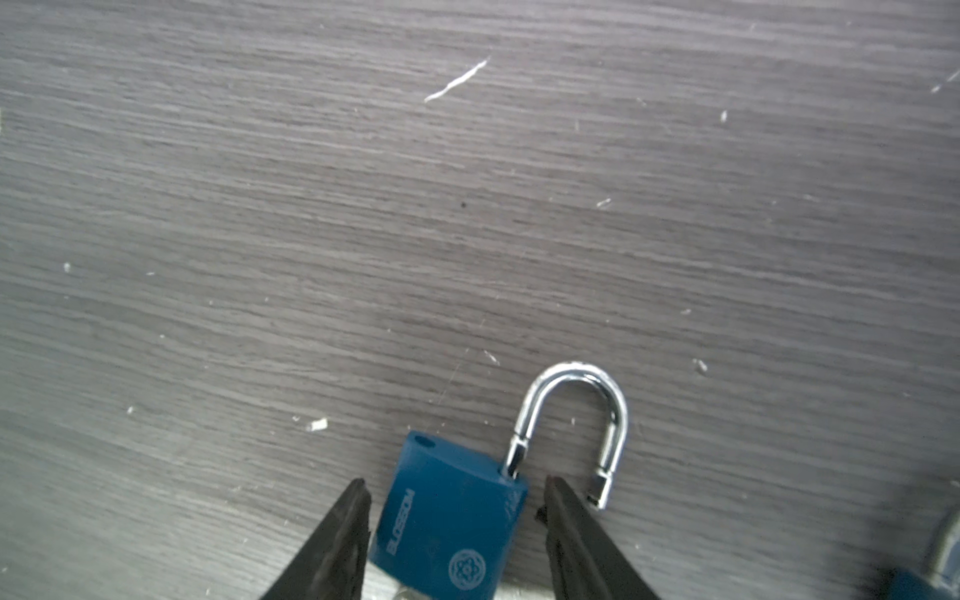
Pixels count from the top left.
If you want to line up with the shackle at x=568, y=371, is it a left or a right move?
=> right
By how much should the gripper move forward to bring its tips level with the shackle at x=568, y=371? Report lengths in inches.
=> around 0.8 in
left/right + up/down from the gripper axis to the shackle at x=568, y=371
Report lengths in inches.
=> 1.4 in to the right, then 0.9 in up
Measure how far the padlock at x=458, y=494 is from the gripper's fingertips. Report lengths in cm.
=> around 0.3 cm
